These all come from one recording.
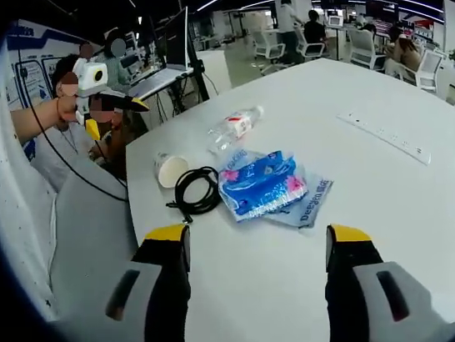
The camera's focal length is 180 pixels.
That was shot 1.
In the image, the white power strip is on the right.
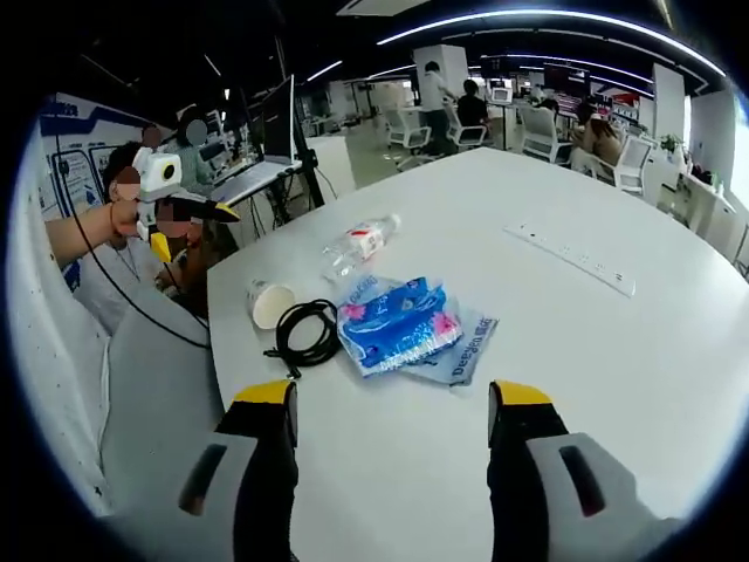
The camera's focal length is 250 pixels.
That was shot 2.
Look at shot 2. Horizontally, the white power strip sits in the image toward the right.
